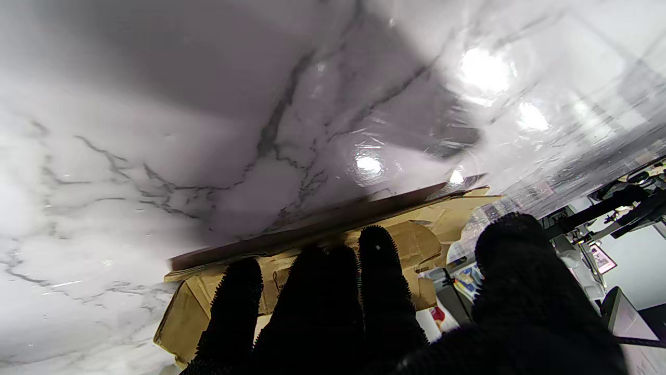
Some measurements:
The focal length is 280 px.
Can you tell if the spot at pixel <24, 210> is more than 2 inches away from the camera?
Yes
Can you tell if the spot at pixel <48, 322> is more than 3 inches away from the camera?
Yes
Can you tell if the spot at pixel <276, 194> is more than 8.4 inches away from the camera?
No
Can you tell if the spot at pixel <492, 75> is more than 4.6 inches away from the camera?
No
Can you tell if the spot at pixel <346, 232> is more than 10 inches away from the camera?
No
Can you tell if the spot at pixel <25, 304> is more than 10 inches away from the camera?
No
